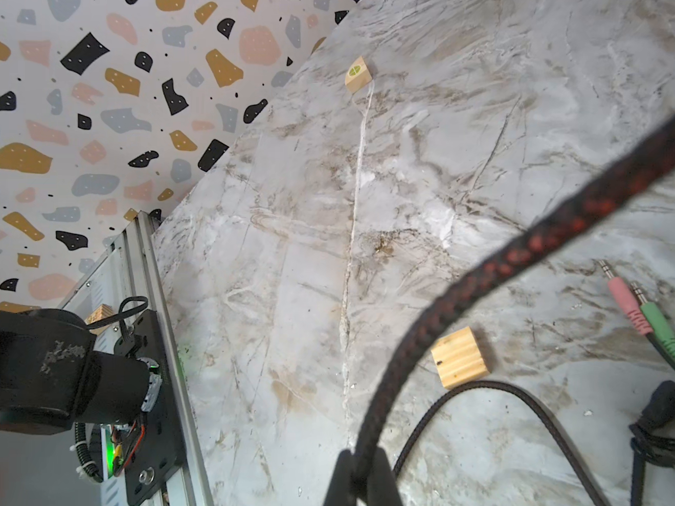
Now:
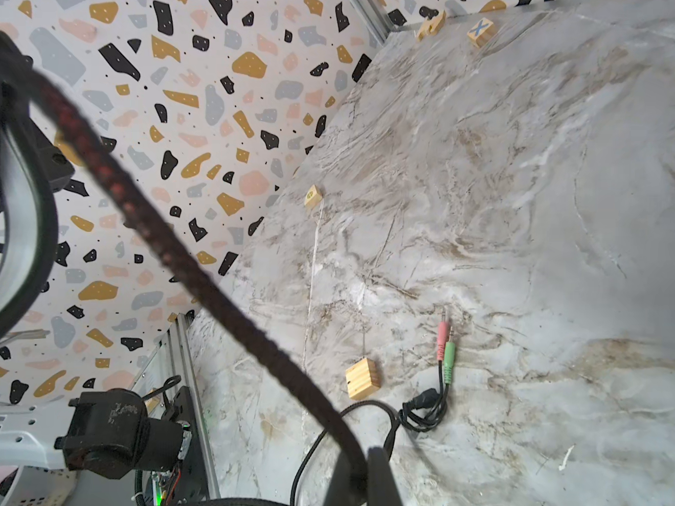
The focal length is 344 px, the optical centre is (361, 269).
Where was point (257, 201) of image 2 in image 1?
[261, 74]
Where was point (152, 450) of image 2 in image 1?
[102, 398]
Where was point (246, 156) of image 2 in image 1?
[255, 0]
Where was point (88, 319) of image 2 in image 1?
[4, 197]
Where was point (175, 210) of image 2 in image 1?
[143, 59]
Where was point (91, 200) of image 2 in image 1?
[4, 7]
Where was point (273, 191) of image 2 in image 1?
[285, 65]
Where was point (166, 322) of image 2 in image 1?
[123, 219]
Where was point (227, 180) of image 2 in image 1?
[223, 30]
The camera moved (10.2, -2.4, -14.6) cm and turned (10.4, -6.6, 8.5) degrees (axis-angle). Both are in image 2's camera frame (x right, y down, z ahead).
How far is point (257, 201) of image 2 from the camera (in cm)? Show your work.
In image 1: (261, 74)
Lens distortion: small, but non-square pixels can throw off triangulation
Depth ≈ 75.8 cm
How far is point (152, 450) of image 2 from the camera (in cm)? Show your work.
In image 1: (102, 398)
Lens distortion: small, but non-square pixels can throw off triangulation
Depth ≈ 46.0 cm
